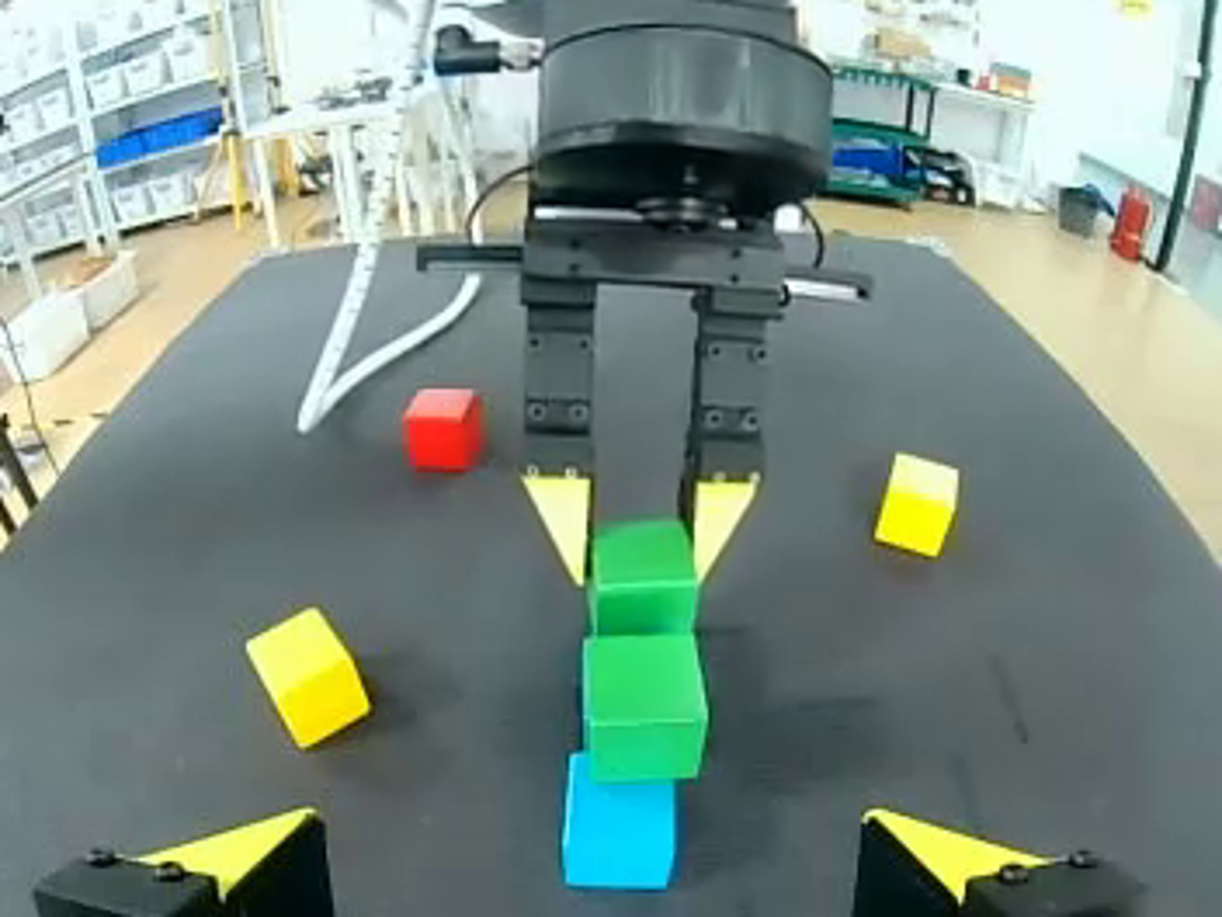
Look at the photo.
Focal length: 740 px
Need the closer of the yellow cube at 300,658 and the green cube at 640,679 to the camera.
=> green cube
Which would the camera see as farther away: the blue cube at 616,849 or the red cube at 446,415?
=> red cube
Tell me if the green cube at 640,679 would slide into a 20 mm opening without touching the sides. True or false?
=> False.
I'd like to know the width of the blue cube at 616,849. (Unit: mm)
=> 29
